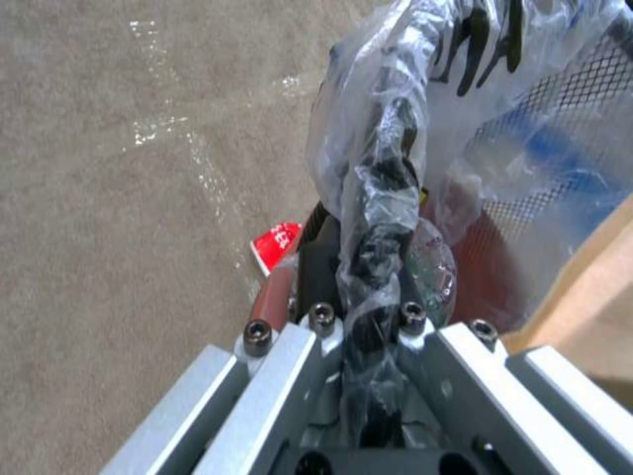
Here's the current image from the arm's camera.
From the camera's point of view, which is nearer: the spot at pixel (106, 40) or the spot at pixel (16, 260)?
spot at pixel (16, 260)
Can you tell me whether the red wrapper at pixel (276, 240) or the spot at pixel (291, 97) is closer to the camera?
red wrapper at pixel (276, 240)
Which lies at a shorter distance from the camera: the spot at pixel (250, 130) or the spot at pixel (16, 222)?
spot at pixel (16, 222)
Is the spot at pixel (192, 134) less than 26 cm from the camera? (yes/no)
no
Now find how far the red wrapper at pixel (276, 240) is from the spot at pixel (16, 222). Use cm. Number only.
35.6
